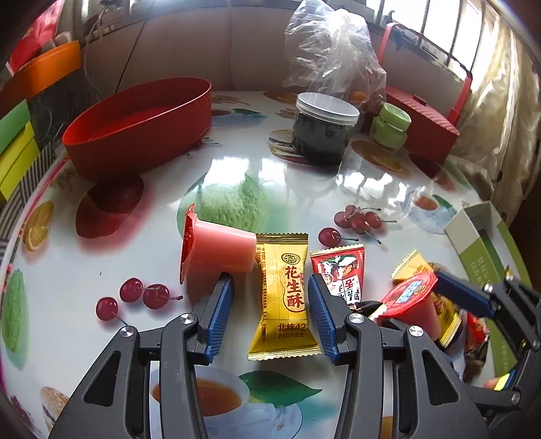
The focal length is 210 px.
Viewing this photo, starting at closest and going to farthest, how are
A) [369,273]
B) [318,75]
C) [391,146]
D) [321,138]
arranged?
1. [369,273]
2. [321,138]
3. [318,75]
4. [391,146]

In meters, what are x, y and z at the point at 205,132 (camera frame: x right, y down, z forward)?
(-0.078, -0.116, 0.229)

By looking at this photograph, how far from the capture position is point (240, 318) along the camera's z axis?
0.376 feet

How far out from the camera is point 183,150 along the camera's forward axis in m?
0.203

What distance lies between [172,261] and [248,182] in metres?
0.096

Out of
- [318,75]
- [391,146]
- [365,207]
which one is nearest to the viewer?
[365,207]

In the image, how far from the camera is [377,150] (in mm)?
256

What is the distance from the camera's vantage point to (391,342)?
6.2 centimetres

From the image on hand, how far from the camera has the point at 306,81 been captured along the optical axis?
9.25 inches

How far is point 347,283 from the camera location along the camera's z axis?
0.117m

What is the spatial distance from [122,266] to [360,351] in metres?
0.155

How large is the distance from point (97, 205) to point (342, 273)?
22.2 cm

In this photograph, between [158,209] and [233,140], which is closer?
[158,209]

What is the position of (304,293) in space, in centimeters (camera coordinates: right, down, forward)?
(2.1, 3.9, 11.6)

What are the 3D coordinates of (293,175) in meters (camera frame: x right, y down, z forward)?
(0.024, -0.050, 0.196)

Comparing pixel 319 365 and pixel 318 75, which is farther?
pixel 318 75

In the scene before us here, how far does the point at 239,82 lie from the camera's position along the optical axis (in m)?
0.359

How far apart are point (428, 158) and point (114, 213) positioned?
46.2 centimetres

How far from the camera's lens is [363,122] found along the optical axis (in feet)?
0.912

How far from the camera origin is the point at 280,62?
0.327 meters

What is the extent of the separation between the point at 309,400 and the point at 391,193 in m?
0.210

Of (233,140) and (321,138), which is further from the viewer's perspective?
(233,140)

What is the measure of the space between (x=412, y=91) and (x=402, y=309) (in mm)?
579
